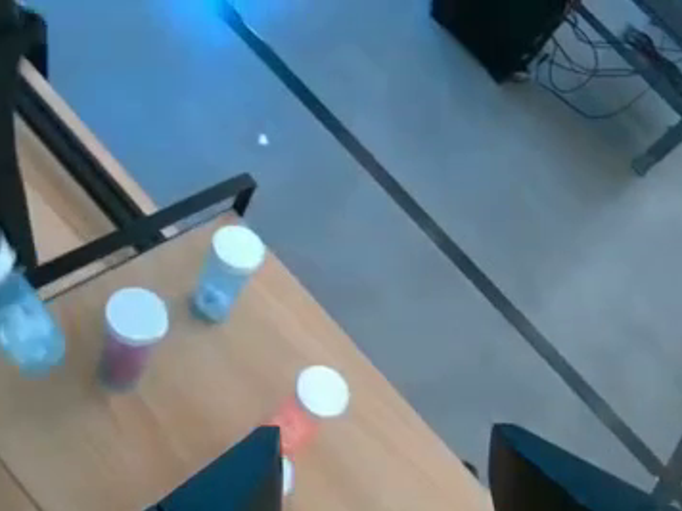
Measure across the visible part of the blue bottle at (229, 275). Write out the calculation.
Physical size: about 2.4 cm
Edges: (205, 260), (244, 285)
Apparent size = sqrt((244 - 205)^2 + (285 - 260)^2) = 46 px
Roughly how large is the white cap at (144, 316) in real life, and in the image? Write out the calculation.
Physical size: about 2.6 cm
Edges: (106, 316), (167, 316)
Apparent size = 167 - 106 = 61 px
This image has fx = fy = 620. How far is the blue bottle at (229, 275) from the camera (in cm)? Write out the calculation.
Distance = focal length * physical size / apparent size = 620 * 2.4 / 46 = 32.3 cm
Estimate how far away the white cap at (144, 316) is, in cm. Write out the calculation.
Distance = focal length * physical size / apparent size = 620 * 2.6 / 61 = 26.4 cm
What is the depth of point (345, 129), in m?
2.122
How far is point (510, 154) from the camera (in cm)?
246.0
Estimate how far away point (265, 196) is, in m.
1.842
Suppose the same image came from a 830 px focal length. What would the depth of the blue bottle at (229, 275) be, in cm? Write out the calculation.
Distance = focal length * physical size / apparent size = 830 * 2.4 / 46 = 43.3 cm
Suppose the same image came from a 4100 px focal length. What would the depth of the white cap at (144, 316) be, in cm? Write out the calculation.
Distance = focal length * physical size / apparent size = 4100 * 2.6 / 61 = 174.8 cm
